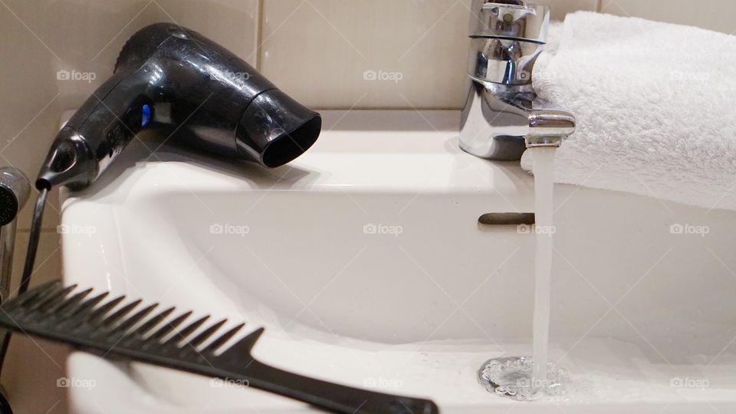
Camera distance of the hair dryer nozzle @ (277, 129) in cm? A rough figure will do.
78 cm
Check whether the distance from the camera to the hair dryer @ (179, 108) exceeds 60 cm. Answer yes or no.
Yes
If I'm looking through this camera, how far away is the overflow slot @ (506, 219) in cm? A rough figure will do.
82 cm
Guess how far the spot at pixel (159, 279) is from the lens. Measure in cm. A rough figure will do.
71 cm
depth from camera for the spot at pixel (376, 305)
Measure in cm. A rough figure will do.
82 cm
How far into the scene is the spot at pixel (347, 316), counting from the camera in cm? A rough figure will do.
82 cm
